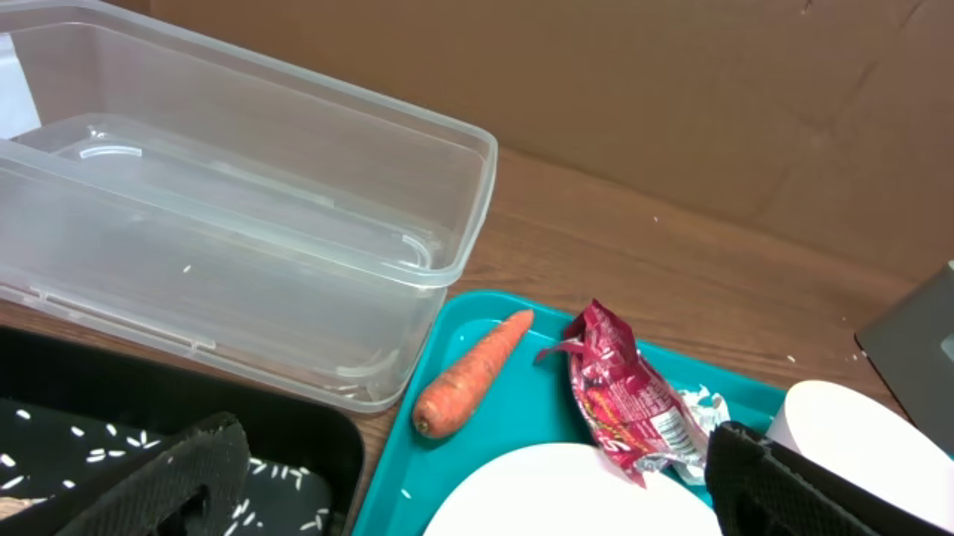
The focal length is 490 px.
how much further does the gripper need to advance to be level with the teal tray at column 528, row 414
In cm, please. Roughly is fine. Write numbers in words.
Sixteen centimetres.

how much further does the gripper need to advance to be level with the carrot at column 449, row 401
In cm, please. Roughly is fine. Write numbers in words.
Thirteen centimetres.

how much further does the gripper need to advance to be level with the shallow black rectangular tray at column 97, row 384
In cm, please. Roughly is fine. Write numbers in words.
Ten centimetres.

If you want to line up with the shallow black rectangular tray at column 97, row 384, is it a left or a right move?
Left.

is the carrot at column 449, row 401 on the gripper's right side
No.

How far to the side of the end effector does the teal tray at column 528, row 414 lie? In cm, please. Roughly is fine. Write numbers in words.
Three centimetres right.

